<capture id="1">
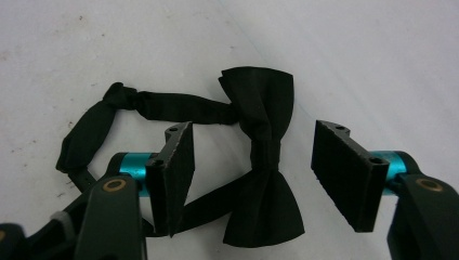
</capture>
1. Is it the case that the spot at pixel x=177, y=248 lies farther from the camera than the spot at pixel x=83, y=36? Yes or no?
no
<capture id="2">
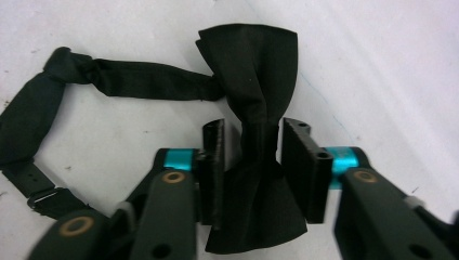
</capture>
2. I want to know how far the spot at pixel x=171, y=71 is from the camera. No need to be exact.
approximately 10cm
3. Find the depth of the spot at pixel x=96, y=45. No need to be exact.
approximately 12cm
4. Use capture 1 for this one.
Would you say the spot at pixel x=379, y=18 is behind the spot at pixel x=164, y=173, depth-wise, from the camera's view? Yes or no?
yes
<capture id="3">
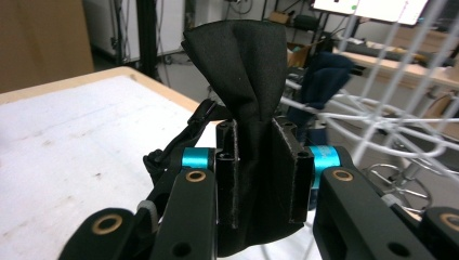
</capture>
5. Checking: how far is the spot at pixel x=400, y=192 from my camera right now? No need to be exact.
approximately 128cm
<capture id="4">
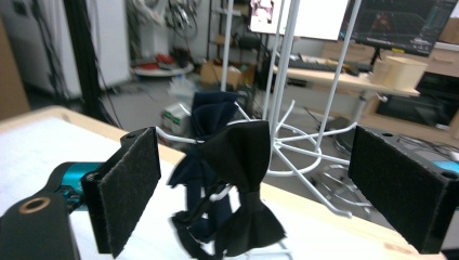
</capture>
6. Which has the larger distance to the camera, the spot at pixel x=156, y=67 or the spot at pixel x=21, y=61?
the spot at pixel x=156, y=67
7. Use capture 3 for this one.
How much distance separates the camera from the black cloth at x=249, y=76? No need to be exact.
approximately 11cm
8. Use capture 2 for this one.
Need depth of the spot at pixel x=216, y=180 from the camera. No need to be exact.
approximately 7cm
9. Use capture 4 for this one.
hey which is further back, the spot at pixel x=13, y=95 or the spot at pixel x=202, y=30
the spot at pixel x=202, y=30
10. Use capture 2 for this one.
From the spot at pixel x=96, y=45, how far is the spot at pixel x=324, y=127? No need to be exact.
approximately 12cm
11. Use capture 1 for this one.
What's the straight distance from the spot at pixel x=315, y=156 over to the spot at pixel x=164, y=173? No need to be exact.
approximately 7cm
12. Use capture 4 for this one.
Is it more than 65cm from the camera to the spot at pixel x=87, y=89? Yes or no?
yes
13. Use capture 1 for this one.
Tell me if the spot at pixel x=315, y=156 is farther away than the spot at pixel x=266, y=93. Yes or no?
no
